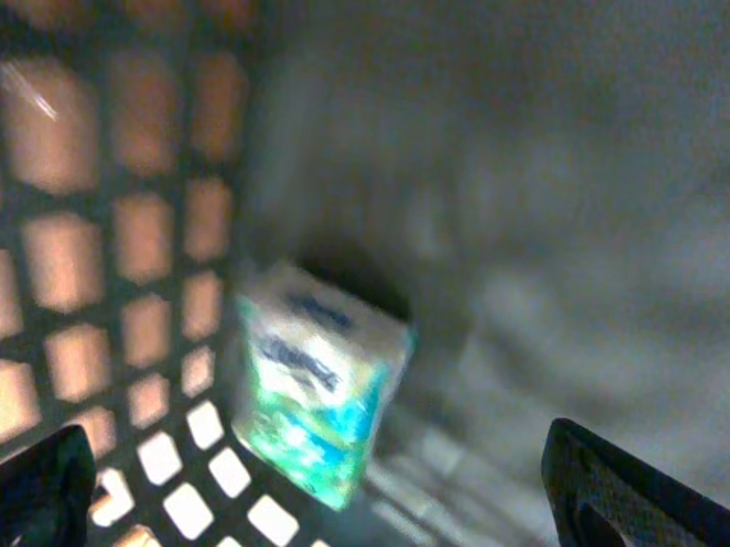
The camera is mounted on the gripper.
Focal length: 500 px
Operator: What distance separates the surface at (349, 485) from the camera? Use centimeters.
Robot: 17.1
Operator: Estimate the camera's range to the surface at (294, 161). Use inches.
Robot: 6.2
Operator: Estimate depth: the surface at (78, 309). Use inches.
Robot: 5.1
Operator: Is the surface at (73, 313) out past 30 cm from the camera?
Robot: no
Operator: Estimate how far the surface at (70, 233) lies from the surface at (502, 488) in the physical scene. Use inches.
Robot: 6.1
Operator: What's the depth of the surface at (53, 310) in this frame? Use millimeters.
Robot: 124
